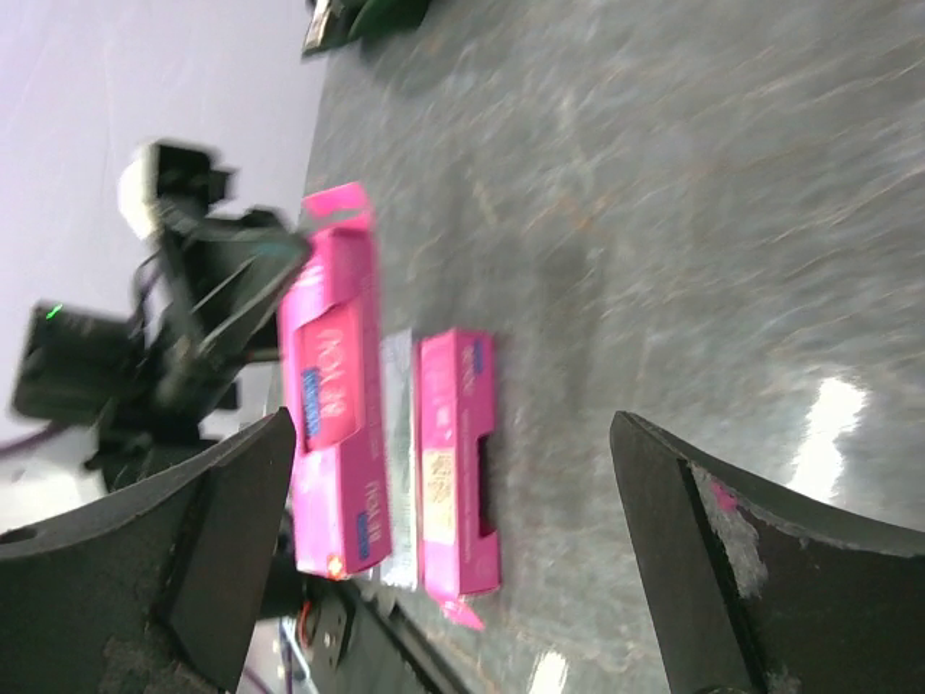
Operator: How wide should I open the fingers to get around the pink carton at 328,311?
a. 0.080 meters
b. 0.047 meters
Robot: b
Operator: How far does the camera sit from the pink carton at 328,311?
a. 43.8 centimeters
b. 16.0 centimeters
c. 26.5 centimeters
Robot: c
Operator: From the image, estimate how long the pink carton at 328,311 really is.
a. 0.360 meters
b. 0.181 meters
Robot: b
